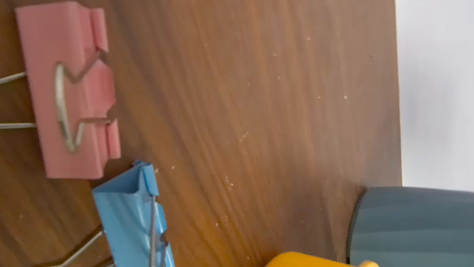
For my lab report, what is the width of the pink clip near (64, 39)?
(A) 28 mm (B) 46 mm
A

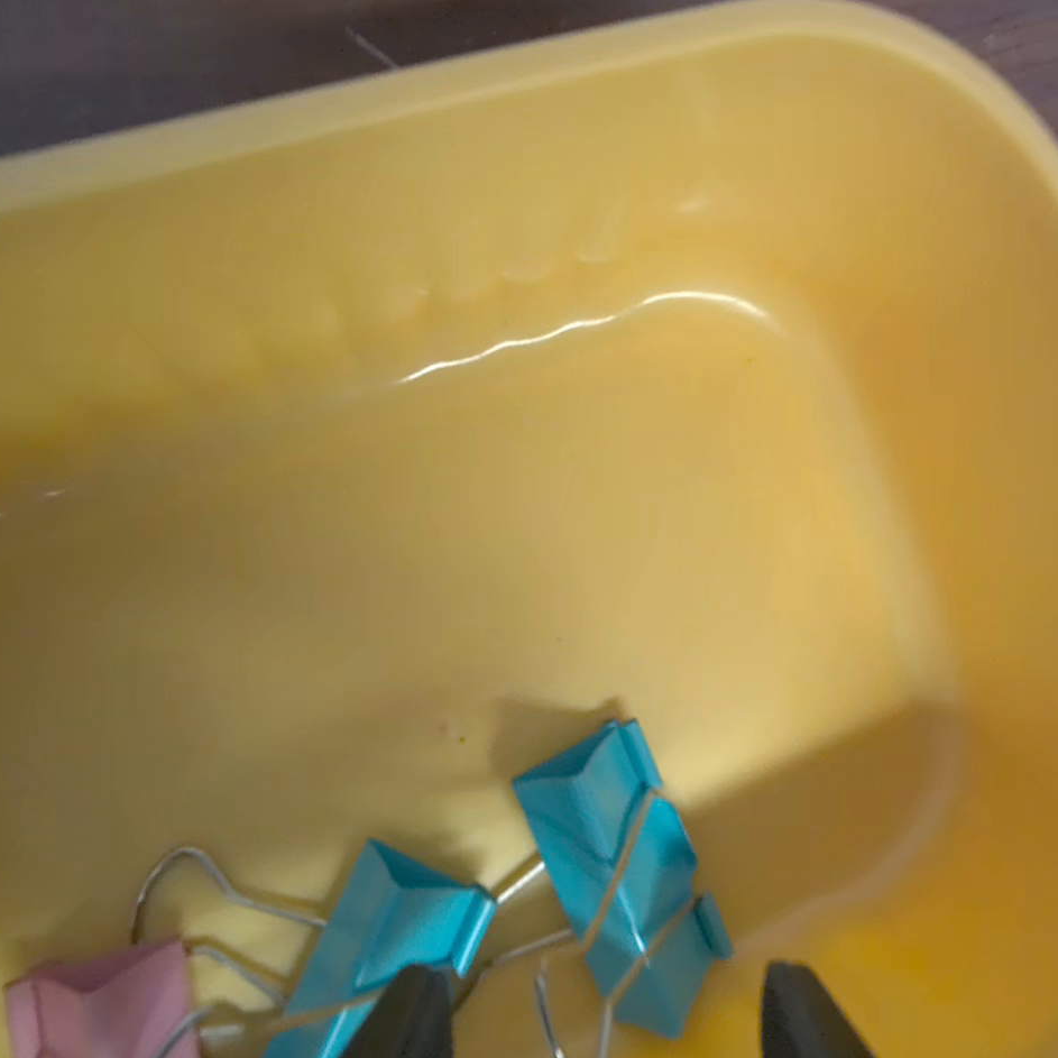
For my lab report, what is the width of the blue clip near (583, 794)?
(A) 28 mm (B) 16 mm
A

